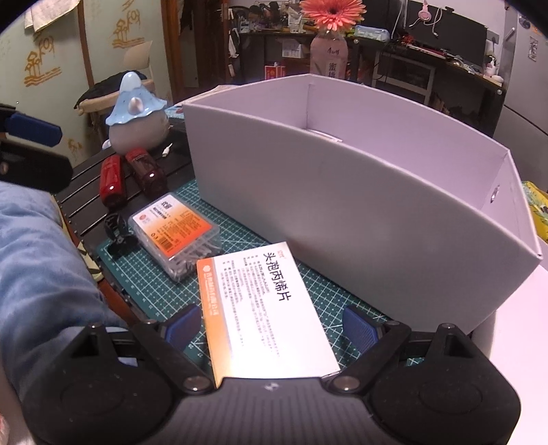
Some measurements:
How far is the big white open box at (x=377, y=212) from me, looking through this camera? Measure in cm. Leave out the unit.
13.6
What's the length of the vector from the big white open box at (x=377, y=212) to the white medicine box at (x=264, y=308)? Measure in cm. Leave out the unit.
9.3
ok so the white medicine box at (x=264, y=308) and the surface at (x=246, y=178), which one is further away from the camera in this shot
surface at (x=246, y=178)
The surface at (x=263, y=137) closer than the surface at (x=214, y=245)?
Yes
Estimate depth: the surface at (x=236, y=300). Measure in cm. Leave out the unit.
16.9
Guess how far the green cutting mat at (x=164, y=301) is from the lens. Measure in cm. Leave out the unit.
19.1
